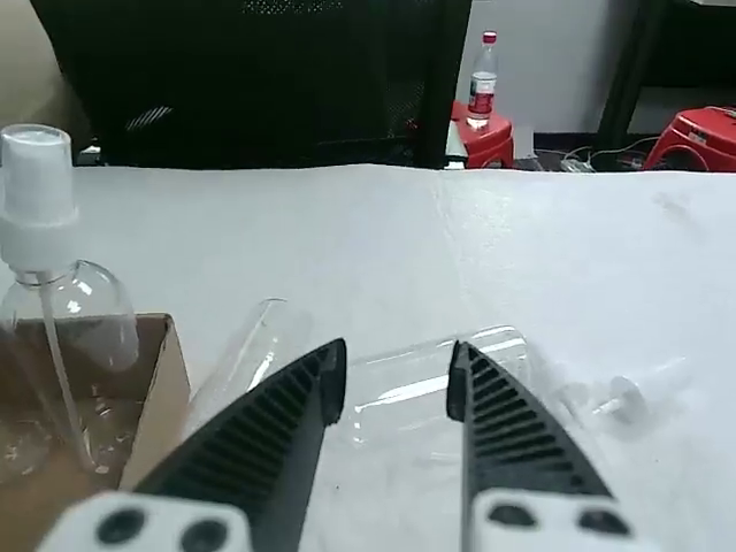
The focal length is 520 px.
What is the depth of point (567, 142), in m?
1.90
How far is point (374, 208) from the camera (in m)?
0.40
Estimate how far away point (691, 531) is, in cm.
21.3
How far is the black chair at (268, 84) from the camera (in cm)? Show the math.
Actual size ~ 41.6 cm
Endpoints: (69, 84), (455, 84)
Size in pixels = 455 - 69 = 386 px
Depth = focal length * actual size / size in pixels = 520 * 41.6 / 386 = 56.0 cm
